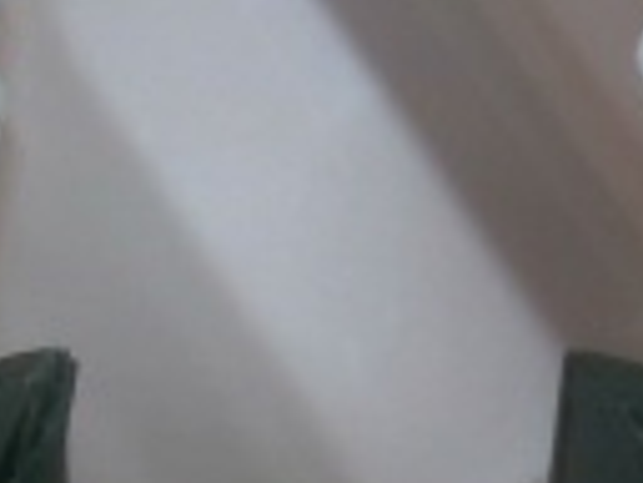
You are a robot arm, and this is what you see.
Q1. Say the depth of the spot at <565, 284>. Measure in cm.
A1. ~22.4 centimeters

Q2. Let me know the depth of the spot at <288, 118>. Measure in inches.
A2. ~8.9 inches

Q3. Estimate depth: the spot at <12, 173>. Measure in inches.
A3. ~8.7 inches

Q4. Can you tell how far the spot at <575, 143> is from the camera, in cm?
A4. ~22.5 centimeters

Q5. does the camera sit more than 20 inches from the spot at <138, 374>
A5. nope

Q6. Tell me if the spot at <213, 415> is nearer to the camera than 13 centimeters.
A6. nope

